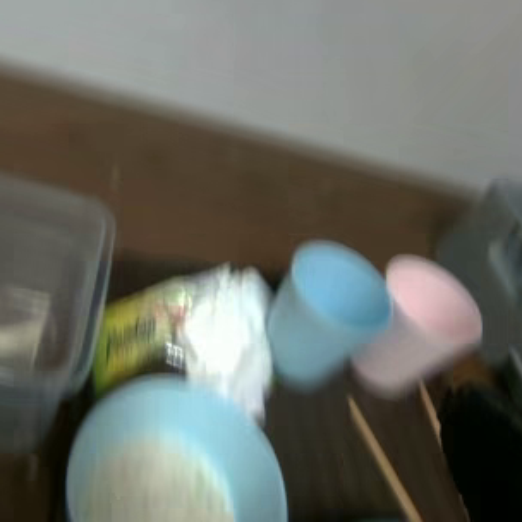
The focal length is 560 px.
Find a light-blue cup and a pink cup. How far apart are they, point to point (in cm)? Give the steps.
Light-blue cup: pixel (333, 301), depth ~ 41.3 cm
Pink cup: pixel (431, 335), depth ~ 37.6 cm
Gap across the image ~ 5.9 cm
Depth gap = 41.3 - 37.6 = 3.7 cm
Total distance = sqrt(gap across the image**2 + depth gap**2) = sqrt(5.9**2 + 3.7**2) = 7.0 cm
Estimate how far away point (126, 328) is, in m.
0.368
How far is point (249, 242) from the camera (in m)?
0.521
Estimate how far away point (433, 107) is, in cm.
65.3
